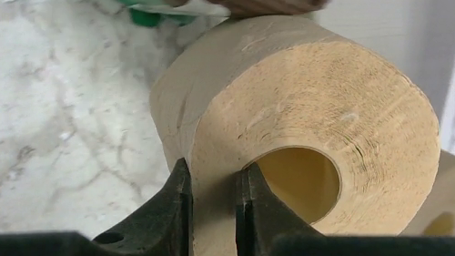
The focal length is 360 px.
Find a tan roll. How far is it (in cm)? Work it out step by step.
Location: (276, 88)
Endpoints: (190, 171), (419, 89)
Span in the image = sqrt((419 - 190)**2 + (171 - 89)**2) = 243 px
Actual span ~ 8.7 cm
Distance = focal length * actual span / span in the image = 360 * 8.7 / 243 = 12.9 cm
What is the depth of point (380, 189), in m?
0.14
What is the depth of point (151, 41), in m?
0.28
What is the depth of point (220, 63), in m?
0.14
